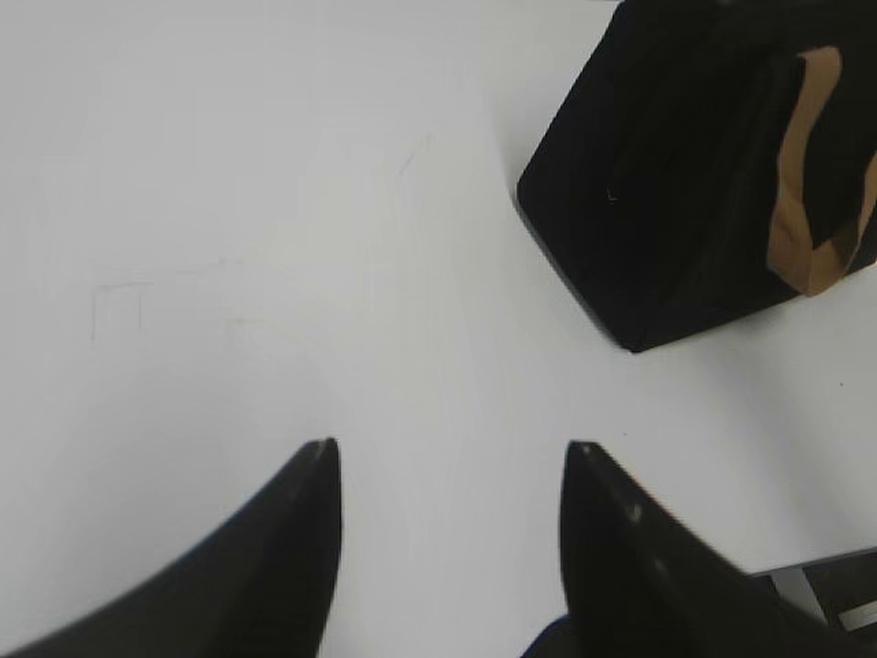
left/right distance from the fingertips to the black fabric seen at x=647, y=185 106 millimetres right
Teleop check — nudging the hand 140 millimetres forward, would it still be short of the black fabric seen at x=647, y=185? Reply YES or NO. YES
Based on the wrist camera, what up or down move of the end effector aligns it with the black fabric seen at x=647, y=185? 9 millimetres up
